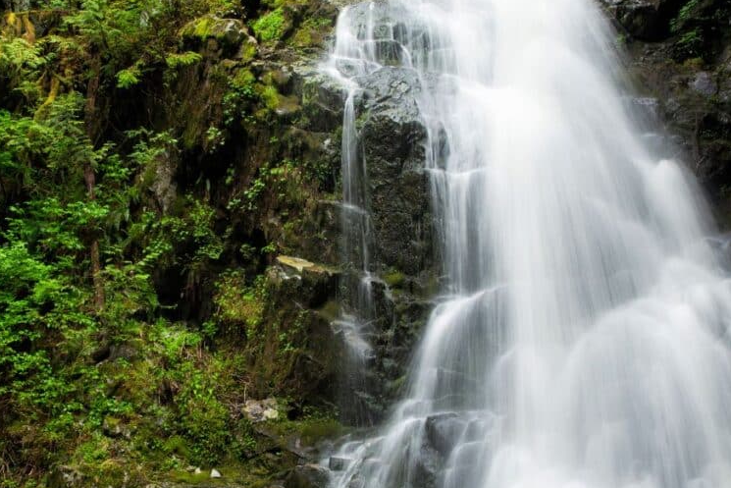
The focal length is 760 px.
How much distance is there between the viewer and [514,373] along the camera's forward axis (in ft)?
25.4

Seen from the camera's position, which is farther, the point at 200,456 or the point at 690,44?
the point at 690,44

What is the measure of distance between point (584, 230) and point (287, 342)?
3486mm

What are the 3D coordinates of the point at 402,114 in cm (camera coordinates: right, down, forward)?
(39, -153, 936)

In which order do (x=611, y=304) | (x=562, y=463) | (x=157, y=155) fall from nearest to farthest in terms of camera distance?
(x=562, y=463) → (x=611, y=304) → (x=157, y=155)

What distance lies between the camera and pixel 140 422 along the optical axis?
7848 millimetres

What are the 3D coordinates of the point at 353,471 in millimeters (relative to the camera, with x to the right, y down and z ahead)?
(-132, 2176, 7205)

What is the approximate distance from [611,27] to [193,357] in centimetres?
727

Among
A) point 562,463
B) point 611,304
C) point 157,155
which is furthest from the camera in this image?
point 157,155

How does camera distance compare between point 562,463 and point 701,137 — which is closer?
point 562,463

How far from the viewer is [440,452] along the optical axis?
7.17 meters

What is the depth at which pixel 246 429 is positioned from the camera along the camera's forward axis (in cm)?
782

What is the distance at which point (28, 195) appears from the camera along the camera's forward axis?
10.5 metres

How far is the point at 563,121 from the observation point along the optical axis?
32.7 feet

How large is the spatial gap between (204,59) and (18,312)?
429 centimetres

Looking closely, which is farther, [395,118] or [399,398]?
[395,118]

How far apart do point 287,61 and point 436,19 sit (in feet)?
7.77

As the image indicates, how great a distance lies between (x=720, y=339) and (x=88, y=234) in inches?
292

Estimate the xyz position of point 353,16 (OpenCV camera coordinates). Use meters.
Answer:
(-0.23, -3.19, 11.07)

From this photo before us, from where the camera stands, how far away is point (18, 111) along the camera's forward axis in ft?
36.7

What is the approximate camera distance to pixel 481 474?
7000mm

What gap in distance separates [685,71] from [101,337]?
8.06 metres

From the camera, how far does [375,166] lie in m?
9.03
